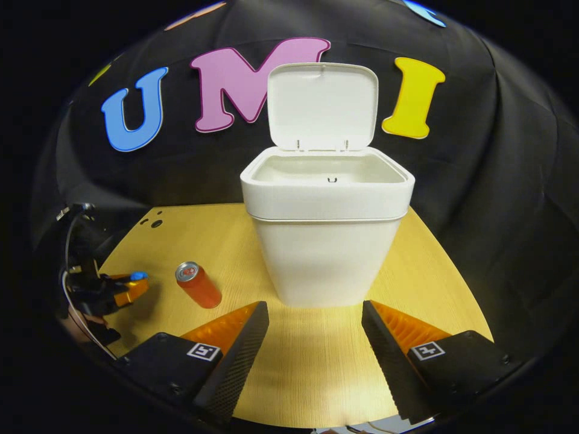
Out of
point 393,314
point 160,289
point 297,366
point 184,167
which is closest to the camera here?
point 393,314

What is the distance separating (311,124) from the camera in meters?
0.31

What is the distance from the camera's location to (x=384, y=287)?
362 mm

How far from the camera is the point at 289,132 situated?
12.81 inches

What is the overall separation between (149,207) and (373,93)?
973mm

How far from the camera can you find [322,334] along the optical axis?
0.29m

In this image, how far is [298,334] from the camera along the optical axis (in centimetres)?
29.5

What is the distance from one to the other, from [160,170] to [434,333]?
2.578 feet

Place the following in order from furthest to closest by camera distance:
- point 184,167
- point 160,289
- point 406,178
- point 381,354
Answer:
point 184,167
point 160,289
point 406,178
point 381,354

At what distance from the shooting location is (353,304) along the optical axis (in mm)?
338

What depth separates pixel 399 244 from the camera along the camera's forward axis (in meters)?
0.47

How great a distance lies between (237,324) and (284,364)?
249 millimetres

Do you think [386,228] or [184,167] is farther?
[184,167]

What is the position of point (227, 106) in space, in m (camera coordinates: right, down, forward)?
(-0.170, -0.319, 0.404)

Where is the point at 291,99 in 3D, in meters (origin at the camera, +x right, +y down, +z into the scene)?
(-0.004, -0.235, 0.282)

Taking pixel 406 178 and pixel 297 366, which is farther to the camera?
pixel 297 366

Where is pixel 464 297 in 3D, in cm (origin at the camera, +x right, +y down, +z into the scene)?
(40.3, 21.5, 27.2)

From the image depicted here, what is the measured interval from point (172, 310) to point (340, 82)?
2.098ft

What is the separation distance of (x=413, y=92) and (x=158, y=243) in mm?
930

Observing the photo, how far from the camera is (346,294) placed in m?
0.31

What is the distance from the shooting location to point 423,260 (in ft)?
1.34

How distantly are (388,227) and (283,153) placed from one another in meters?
0.24

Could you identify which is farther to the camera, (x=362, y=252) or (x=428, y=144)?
(x=428, y=144)
